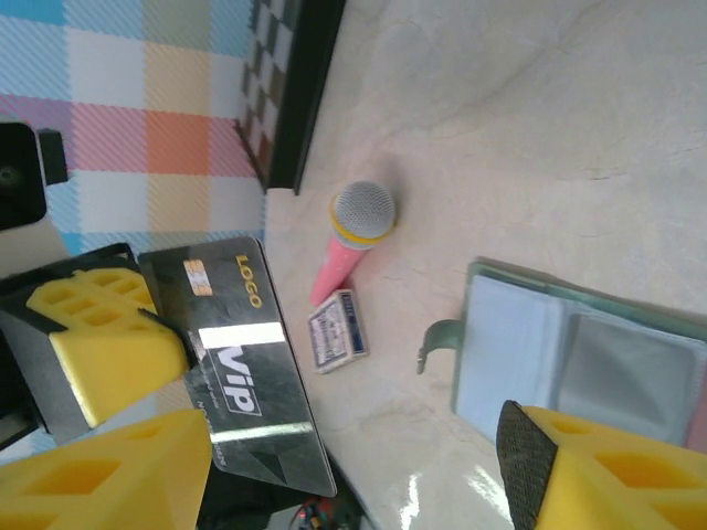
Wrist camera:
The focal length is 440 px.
Is the card holder seen at (574,353) at a distance of less than 40 centimetres from the tips of the gripper fingers?
A) Yes B) No
Answer: A) Yes
